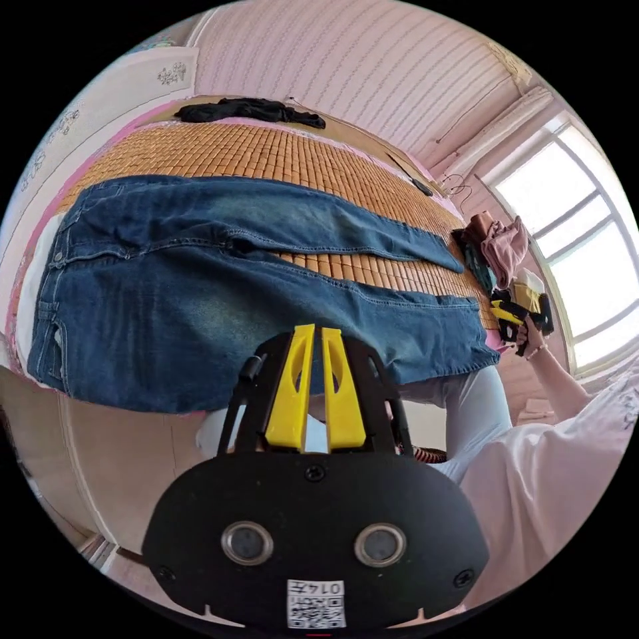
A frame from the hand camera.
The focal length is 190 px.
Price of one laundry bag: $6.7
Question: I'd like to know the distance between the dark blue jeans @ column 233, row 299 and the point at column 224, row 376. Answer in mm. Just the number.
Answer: 93

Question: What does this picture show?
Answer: A fisheye view from a gripper with yellow fingers shows a pair of blue jeans laid flat on a woven mat, with a person beside it near a window.

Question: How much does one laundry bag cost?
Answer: $6.7

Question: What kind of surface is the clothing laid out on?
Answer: A brown tiled mat, like a bamboo sleeping mat

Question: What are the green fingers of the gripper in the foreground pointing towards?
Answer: The fingers are yellow, not green; they point towards the jeans.

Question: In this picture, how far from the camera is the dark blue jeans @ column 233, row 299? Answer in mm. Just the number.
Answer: 217

